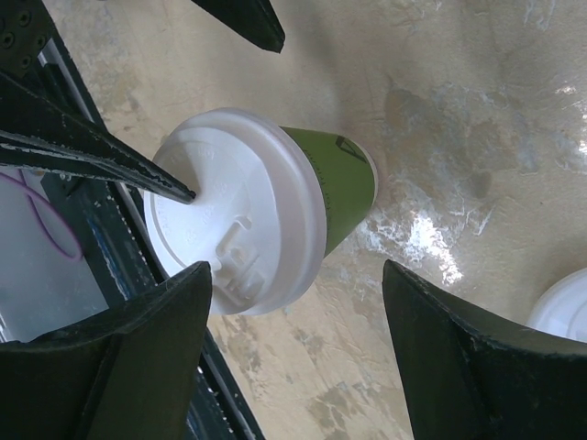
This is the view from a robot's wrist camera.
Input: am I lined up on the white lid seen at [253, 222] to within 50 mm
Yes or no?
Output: Yes
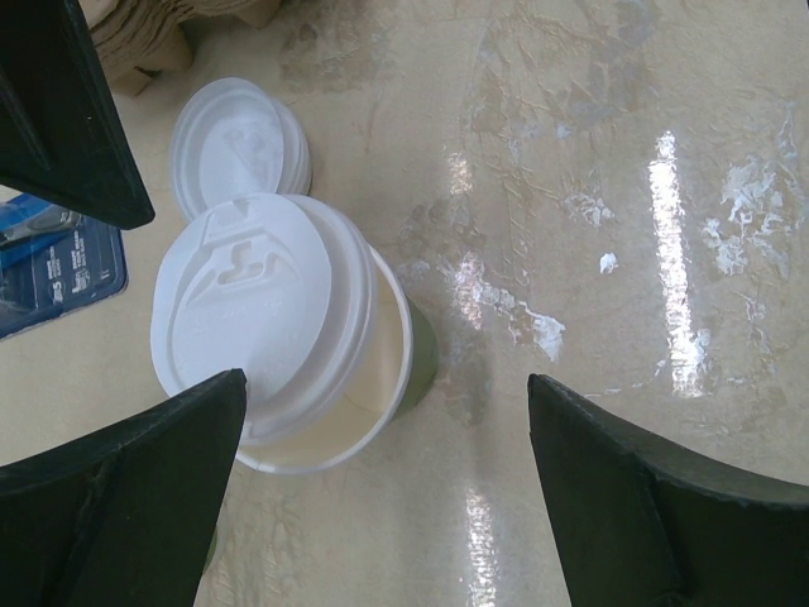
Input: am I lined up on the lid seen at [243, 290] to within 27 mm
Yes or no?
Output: No
